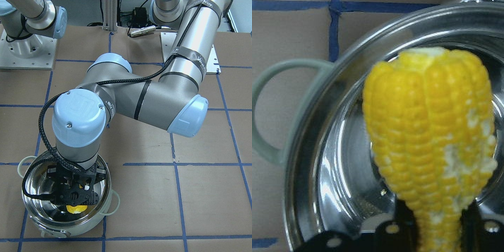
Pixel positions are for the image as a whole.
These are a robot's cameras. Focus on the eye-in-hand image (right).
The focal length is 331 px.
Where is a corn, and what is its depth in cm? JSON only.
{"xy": [429, 133], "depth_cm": 11.9}
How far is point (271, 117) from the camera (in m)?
0.331
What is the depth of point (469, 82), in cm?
12.4
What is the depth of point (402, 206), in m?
0.131
